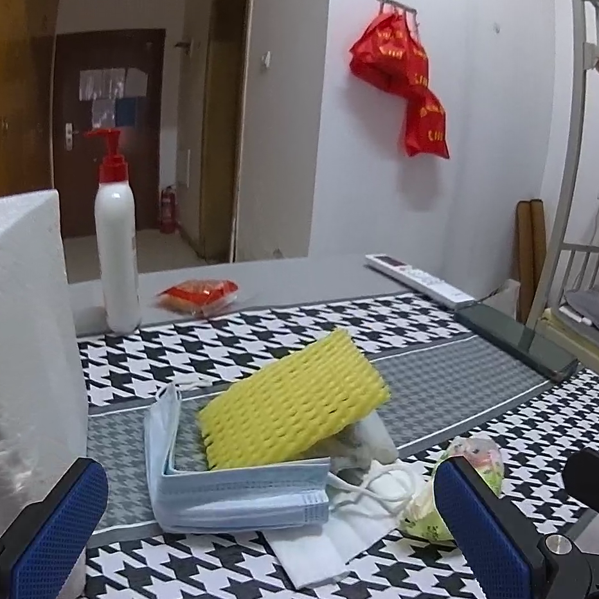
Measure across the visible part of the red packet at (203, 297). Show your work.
True span ≈ 8.6 cm
Edges: (158, 297), (231, 297)
Span in pixels = 231 - 158 = 73 px
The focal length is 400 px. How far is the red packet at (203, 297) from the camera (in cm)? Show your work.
Distance from the camera = focal length * true span / span in pixels = 400 * 8.6 / 73 = 47.1 cm
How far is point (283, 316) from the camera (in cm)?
44.7
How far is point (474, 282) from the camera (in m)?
1.95
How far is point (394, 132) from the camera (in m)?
1.35
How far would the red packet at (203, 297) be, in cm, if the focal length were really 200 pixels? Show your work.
Distance from the camera = focal length * true span / span in pixels = 200 * 8.6 / 73 = 23.6 cm
